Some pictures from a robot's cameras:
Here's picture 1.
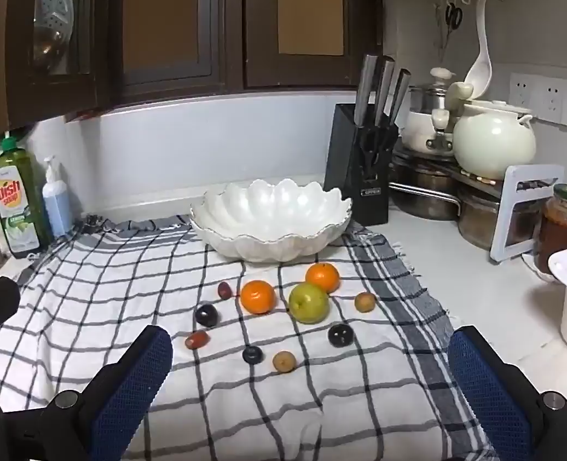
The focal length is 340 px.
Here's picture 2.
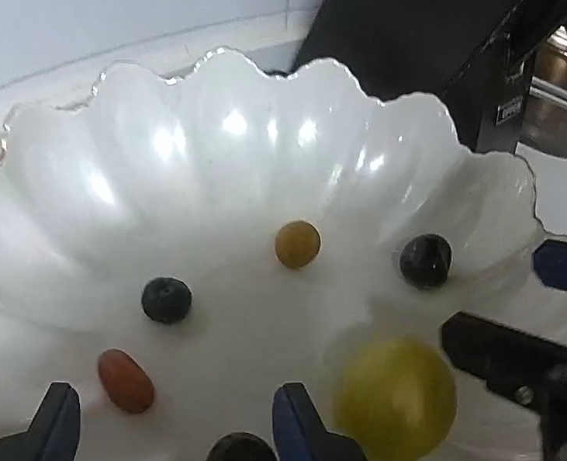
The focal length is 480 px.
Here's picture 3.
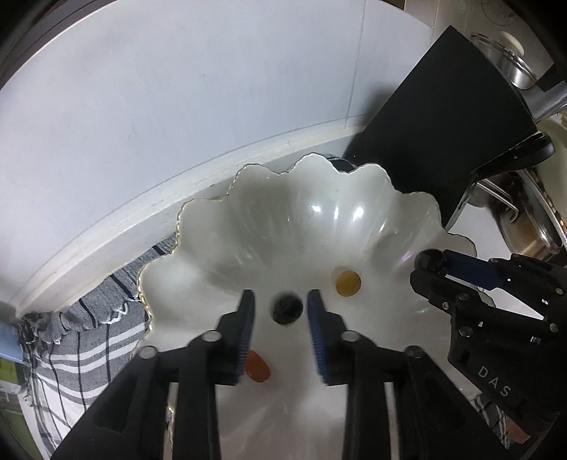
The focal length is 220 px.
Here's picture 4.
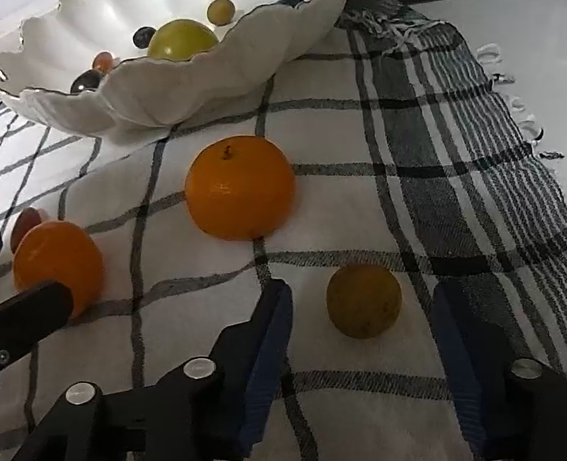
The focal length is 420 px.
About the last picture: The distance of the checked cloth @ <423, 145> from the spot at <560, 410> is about 15.4 centimeters.
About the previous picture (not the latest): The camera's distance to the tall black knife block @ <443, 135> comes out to 13.5 centimeters.
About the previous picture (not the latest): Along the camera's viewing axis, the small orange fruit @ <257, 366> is 14.9 centimeters out.
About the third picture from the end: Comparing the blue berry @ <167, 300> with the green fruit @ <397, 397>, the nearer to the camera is the green fruit.
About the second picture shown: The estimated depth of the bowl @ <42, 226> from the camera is 20.4 centimeters.
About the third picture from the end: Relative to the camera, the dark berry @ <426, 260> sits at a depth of 23.0 centimeters.
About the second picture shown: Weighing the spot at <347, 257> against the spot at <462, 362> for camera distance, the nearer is the spot at <462, 362>.
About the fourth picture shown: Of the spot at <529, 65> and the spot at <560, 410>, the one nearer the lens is the spot at <560, 410>.
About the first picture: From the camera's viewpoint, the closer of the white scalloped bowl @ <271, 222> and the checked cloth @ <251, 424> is the checked cloth.
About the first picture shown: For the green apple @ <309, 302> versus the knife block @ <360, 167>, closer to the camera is the green apple.
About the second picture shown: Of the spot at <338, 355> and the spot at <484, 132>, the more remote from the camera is the spot at <484, 132>.
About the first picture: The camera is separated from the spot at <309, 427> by 25.9 centimeters.
